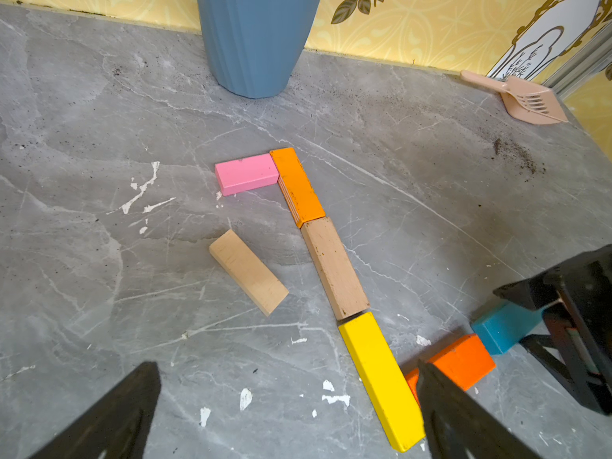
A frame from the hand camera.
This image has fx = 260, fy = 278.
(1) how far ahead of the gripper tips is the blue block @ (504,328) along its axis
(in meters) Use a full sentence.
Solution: The gripper's remaining advance to be level with the blue block @ (504,328) is 0.12 m.
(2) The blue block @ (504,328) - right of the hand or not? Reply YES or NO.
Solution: YES
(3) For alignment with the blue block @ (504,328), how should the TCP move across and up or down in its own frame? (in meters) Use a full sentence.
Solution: To line the gripper up with the blue block @ (504,328) in its own frame, it should move 0.21 m right and 0.11 m down.
